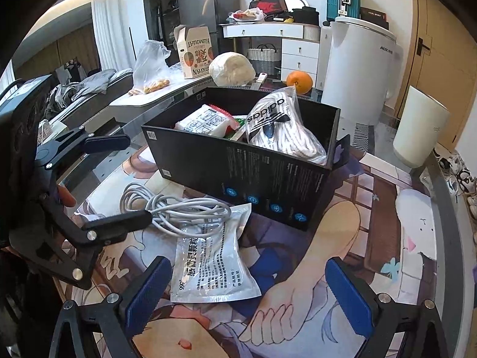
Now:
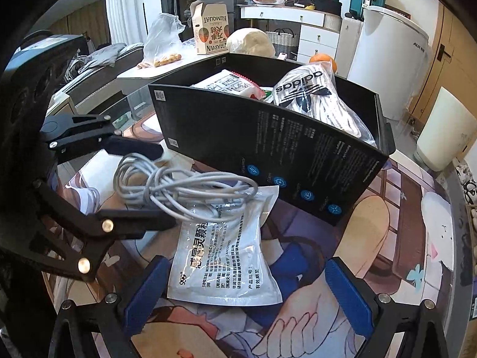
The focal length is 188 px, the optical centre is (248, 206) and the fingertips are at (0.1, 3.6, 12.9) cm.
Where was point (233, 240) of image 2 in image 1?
[218, 250]
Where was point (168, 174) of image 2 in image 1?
[163, 200]
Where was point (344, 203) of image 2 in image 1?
[307, 211]
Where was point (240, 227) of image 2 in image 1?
[222, 240]
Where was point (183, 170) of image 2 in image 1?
[174, 197]
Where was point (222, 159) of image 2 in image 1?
[206, 184]
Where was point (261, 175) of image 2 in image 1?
[238, 195]
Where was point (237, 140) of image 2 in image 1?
[215, 169]
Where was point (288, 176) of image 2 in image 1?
[258, 194]
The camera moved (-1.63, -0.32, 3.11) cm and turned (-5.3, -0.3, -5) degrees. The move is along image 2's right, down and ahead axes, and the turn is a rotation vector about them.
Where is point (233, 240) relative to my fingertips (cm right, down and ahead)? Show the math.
Match in image 1: (218, 250)
Lens distortion: too large to triangulate
Estimated depth ≈ 11.5 cm
Right of the camera = (x - centre x) * depth / focal length = (233 - 248) * 11.5 / 188 = -0.9 cm
Down from the camera = (y - centre y) * depth / focal length = (240 - 206) * 11.5 / 188 = 2.1 cm
Offset = (right, down, depth) - fingertips = (-0.9, 2.1, 11.5) - (0.1, 3.6, 12.9) = (-1.0, -1.5, -1.4) cm
Between the fingers? no
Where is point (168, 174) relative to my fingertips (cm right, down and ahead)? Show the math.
Match in image 1: (163, 200)
Lens distortion: small
Corrected for the turn = (163, 200) rotated by (5.3, 0.3, 5) degrees = (165, 175)
Shift in x = 165 - 168 = -3 px, too small to triangulate
Estimated depth ≈ 12.2 cm
Right of the camera ≈ -5.6 cm
Down from the camera ≈ -2.3 cm
Offset = (right, down, depth) - fingertips = (-5.6, -2.3, 12.2) - (0.1, 3.6, 12.9) = (-5.7, -5.9, -0.7) cm
Between the fingers? no
